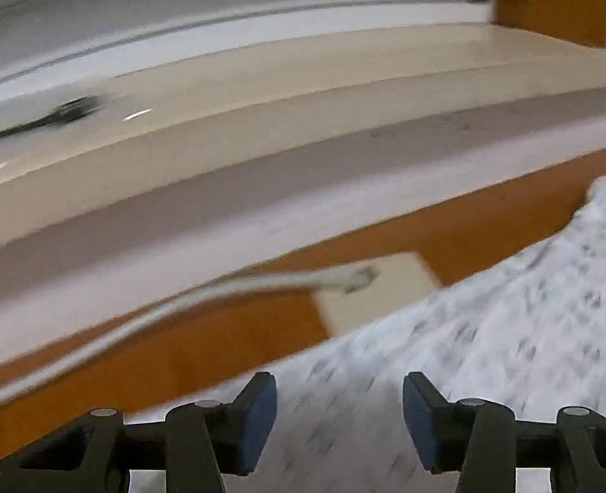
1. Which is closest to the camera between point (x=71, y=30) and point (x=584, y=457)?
point (x=584, y=457)
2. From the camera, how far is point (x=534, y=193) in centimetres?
34.2
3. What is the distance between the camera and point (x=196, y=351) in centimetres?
23.1
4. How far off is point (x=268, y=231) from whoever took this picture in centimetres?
28.3
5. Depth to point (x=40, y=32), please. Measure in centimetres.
23.9
